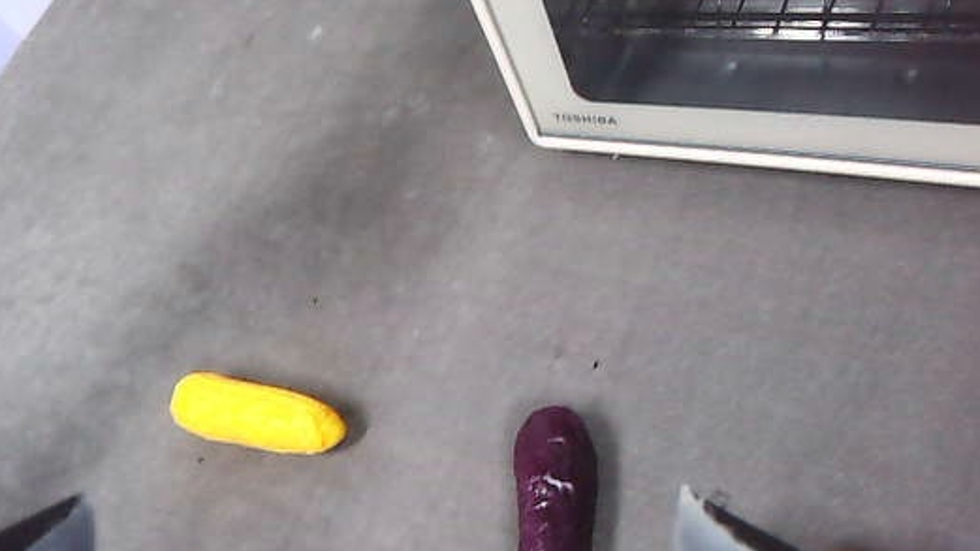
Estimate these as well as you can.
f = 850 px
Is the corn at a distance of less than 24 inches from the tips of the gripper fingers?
Yes.
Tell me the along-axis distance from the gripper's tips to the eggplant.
10.0 inches or so.
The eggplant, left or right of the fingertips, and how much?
3.1 inches right, more or less.
